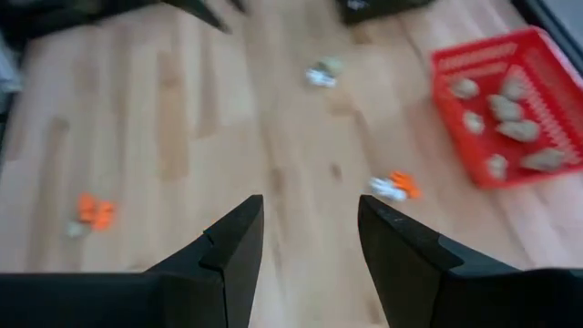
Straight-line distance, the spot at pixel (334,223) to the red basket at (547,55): 269 mm.
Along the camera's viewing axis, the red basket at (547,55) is 290 mm out.
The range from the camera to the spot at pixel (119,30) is 490 mm.
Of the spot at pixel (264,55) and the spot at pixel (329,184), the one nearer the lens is the spot at pixel (329,184).
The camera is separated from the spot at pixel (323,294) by 283 mm.
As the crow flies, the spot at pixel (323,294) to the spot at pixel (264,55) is 314 mm.
